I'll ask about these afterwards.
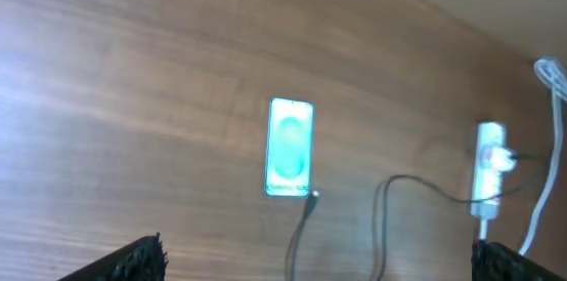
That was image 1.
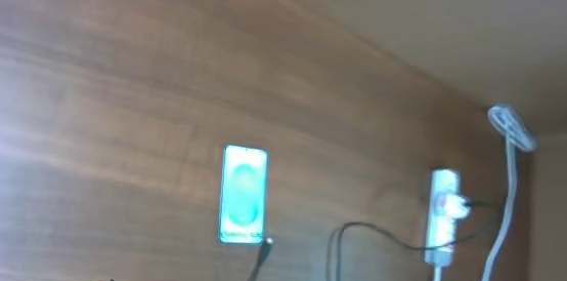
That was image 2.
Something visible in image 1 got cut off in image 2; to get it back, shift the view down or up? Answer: down
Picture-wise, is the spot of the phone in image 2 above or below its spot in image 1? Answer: below
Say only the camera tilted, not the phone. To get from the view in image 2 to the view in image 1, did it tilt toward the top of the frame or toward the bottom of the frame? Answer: toward the bottom of the frame
